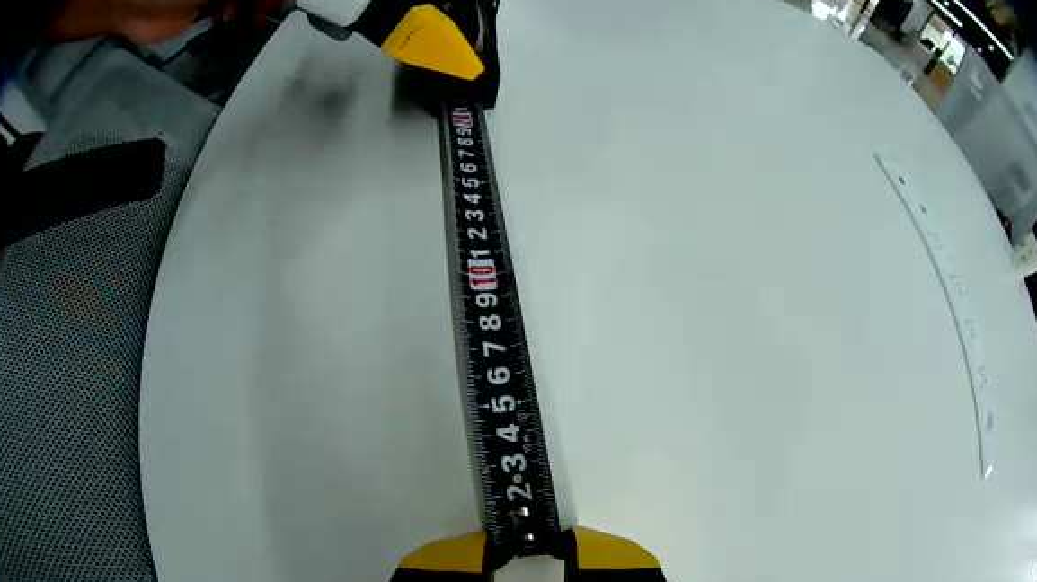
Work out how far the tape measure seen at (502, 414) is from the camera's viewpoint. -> ~116 millimeters
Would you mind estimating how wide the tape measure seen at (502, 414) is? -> ~22 millimeters
